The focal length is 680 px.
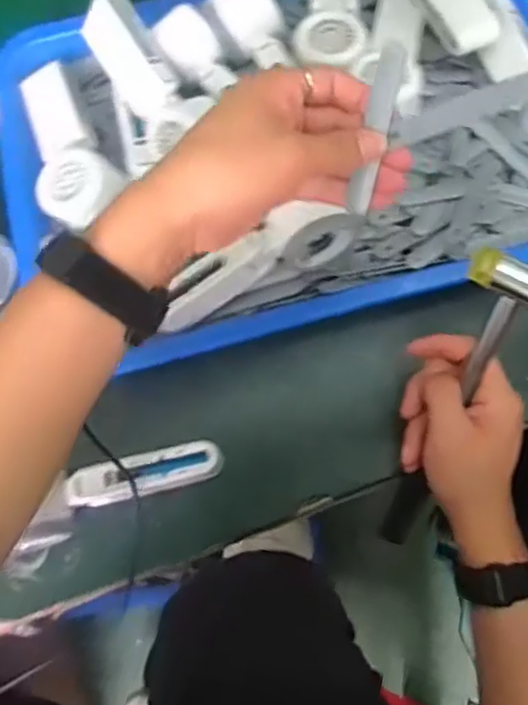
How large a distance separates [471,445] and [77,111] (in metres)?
0.423

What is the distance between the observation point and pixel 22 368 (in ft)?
1.097

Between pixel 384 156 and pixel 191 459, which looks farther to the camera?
pixel 191 459

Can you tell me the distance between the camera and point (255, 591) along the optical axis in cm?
72.3

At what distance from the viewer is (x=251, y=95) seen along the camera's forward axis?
13.19 inches

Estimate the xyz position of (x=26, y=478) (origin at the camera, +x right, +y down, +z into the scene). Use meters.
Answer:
(-0.113, 0.059, 0.349)

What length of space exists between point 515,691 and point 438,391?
0.189 metres

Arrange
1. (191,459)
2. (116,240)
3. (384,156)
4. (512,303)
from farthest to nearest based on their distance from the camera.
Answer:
(191,459) → (512,303) → (384,156) → (116,240)

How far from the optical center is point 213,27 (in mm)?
541

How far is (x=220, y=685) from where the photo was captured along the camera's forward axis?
2.311 ft

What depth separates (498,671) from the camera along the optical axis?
1.428 feet

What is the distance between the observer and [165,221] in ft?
1.089

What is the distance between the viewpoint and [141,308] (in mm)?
350

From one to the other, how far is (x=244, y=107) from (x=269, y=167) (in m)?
0.032

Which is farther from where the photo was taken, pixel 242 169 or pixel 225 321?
pixel 225 321

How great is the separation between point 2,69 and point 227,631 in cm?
56.7

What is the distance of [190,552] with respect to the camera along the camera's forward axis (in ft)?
1.777

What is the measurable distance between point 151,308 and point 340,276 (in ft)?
0.694

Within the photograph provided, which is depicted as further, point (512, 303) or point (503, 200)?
point (503, 200)

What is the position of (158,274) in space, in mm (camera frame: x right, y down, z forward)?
(-53, -41, 349)

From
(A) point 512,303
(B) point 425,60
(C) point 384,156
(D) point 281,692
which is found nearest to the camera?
(C) point 384,156

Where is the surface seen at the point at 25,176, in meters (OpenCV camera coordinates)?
(-0.198, -0.150, 0.580)

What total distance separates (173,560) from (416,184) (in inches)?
13.76
